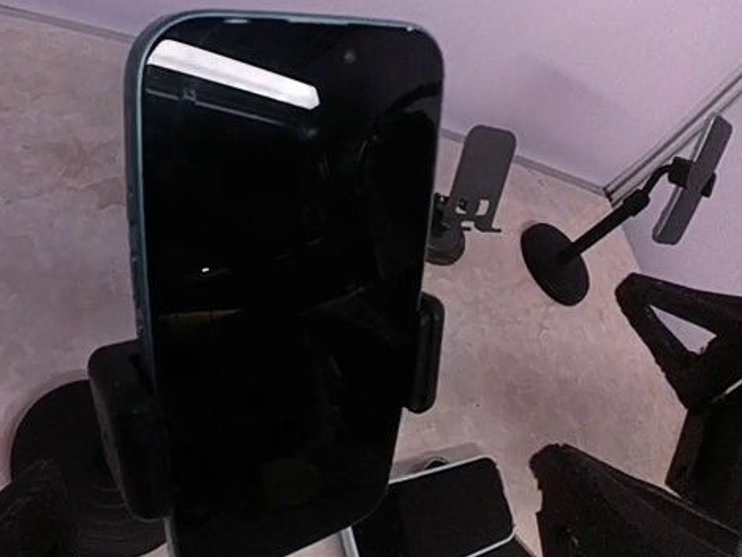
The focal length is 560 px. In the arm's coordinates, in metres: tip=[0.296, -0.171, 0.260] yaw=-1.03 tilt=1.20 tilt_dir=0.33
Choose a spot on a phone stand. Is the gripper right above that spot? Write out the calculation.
Phone stand: pixel (127, 442)
Where the gripper would land: (221, 524)
Error right in the picture ≈ -0.029 m
Error up in the picture ≈ 0.012 m
Picture right, in the arm's axes = (cos(yaw), sin(yaw)) = (cos(-1.03), sin(-1.03)) = (0.515, -0.857)
Picture up, in the arm's axes = (-sin(yaw), cos(yaw)) = (0.857, 0.515)
Move = error right × picture right + error up × picture up = -0.029 × (0.515, -0.857) + 0.012 × (0.857, 0.515) = (-0.005, 0.031) m
Target = tip + move = (0.296, -0.171) + (-0.005, 0.031) = (0.291, -0.140) m
Distance to move = √((-0.005)² + 0.031²) = 0.031 m
Lined up (within 0.02 m)? 0.031 ≥ 0.02, so no
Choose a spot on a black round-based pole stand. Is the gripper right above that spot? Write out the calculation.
Black round-based pole stand: pixel (60, 431)
Where the gripper would land: (221, 524)
Error right in the picture ≈ -0.034 m
Error up in the picture ≈ 0.071 m
Picture right, in the arm's axes = (cos(yaw), sin(yaw)) = (cos(-1.03), sin(-1.03)) = (0.515, -0.857)
Picture up, in the arm's axes = (-sin(yaw), cos(yaw)) = (0.857, 0.515)
Move = error right × picture right + error up × picture up = -0.034 × (0.515, -0.857) + 0.071 × (0.857, 0.515) = (0.043, 0.066) m
Target = tip + move = (0.296, -0.171) + (0.043, 0.066) = (0.339, -0.105) m
Distance to move = √(0.043² + 0.066²) = 0.079 m
Lined up (within 0.02 m)? 0.079 ≥ 0.02, so no
